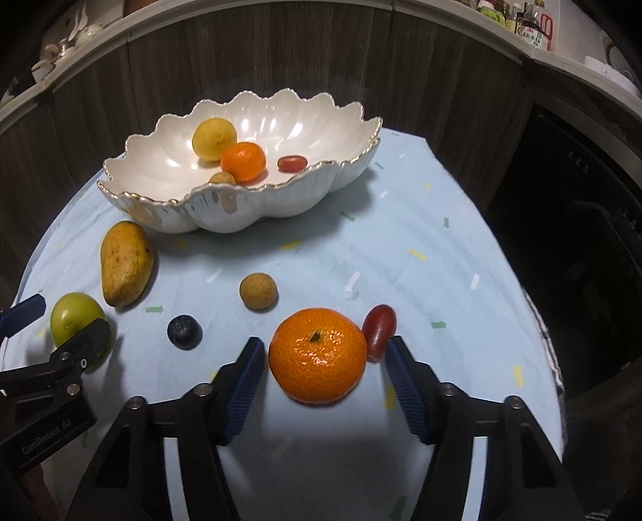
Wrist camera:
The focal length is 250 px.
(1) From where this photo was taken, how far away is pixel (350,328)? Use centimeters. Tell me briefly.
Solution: Somewhere near 10.8cm.
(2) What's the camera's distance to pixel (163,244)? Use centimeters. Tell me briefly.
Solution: Estimated at 17.4cm.
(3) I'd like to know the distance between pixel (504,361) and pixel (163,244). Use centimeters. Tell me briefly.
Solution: Around 26.9cm.
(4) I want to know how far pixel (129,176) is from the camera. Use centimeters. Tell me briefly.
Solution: I'd say 18.0cm.
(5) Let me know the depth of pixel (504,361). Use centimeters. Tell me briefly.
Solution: That's 12.3cm.
